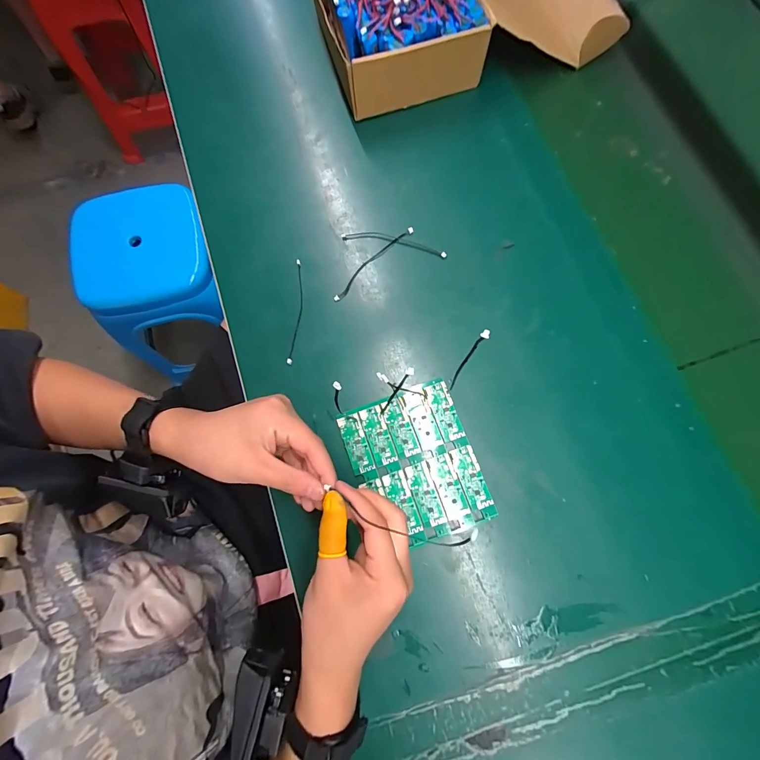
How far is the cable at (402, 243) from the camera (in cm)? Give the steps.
Opposite edges: (341, 235), (446, 254)
True size ≈ 12.9 cm
Apparent size = √((446 − 341)² + (254 − 235)²) = 107 px
Focal length ≈ 360 px
Depth = focal length × true size ÷ apparent size = 360 × 12.9 ÷ 107 = 43.4 cm
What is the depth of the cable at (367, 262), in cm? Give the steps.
Opposite edges: (333, 299), (411, 226)
True size ≈ 12.6 cm
Apparent size = √((411 − 333)² + (299 − 226)²) = 107 px
Depth = focal length × true size ÷ apparent size = 360 × 12.6 ÷ 107 = 42.4 cm
